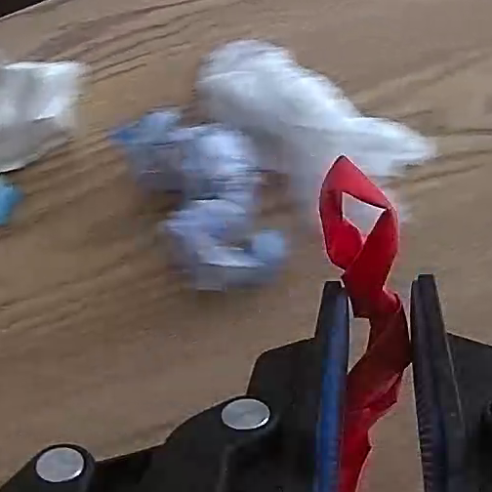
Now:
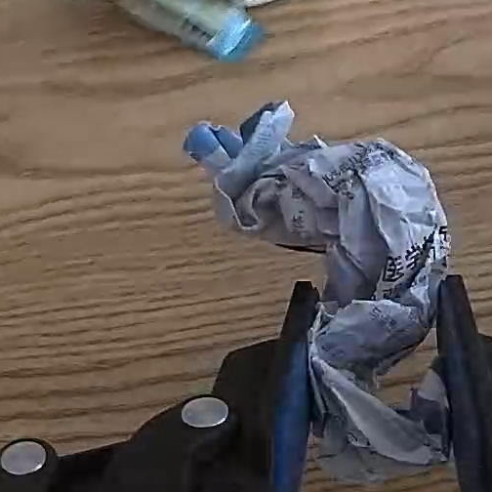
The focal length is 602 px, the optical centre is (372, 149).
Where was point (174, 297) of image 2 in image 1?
out of view
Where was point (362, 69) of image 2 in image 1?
[97, 215]
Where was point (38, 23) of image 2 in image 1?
out of view
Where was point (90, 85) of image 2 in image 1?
out of view
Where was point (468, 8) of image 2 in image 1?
hidden
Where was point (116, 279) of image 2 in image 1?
out of view
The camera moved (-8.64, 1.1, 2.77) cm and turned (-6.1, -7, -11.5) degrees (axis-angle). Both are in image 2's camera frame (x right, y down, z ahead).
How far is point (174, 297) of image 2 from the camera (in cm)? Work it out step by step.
Match in image 1: out of view, so can't triangulate
Depth ≈ 17.2 cm
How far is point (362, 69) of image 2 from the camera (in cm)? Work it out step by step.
Match in image 1: (97, 215)
Lens distortion: too large to triangulate
Depth ≈ 22.7 cm
